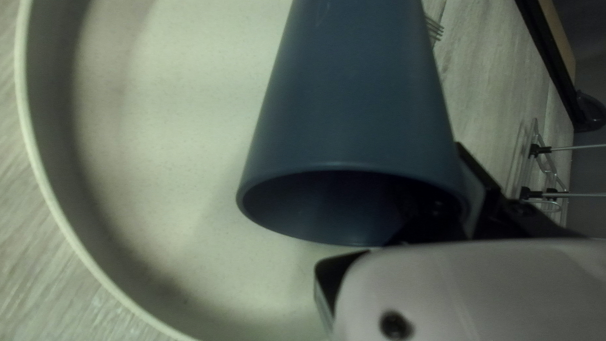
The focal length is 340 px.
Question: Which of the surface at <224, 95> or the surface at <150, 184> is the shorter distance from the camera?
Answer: The surface at <150, 184>.

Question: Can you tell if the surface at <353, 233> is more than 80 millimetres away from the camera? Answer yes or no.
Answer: Yes.

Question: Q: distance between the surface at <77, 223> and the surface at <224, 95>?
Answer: 87 millimetres.

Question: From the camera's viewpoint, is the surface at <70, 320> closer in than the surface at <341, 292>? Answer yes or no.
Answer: No.

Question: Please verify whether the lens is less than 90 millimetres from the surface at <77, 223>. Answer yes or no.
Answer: No.

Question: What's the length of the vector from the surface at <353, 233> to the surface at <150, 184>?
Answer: 97 millimetres.

